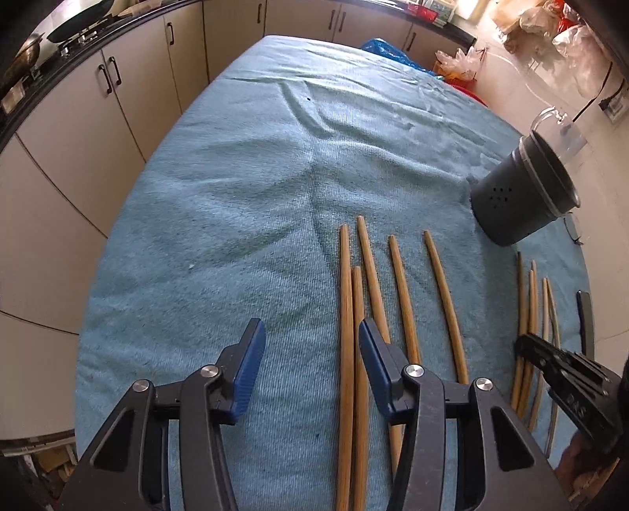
[request] what depth is pixel x=172, y=427 at
[reply] 9.8 cm
[request] Distance of pixel x=312, y=289 from camera < 6 cm?
[reply] Nope
[request] distance from camera to pixel x=326, y=338?
[reply] 13.5 cm
[request] Next: pixel x=453, y=223 or pixel x=425, y=317, which is closer to the camera?
[reply] Pixel x=425, y=317
